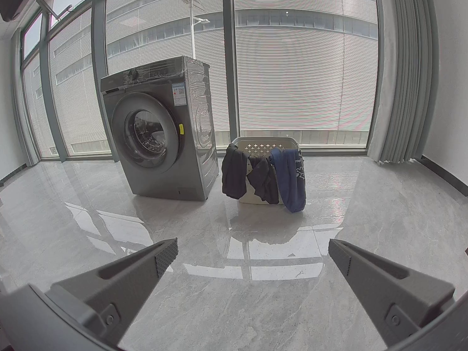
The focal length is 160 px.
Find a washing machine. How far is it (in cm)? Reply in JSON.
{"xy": [157, 104], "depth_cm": 71.2}
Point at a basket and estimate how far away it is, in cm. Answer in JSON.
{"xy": [255, 146], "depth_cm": 106.6}
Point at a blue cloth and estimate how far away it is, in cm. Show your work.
Pixel: (287, 161)
Endpoints: (277, 181), (304, 175)
Span in the image = sqrt((304 - 277)**2 + (181 - 175)**2) = 28 px
Real span ~ 14.2 cm
Depth = focal length * real span / span in the image = 160 * 14.2 / 28 = 81.1 cm
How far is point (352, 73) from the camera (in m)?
1.310
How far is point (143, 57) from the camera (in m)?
1.294
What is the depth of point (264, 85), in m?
1.421
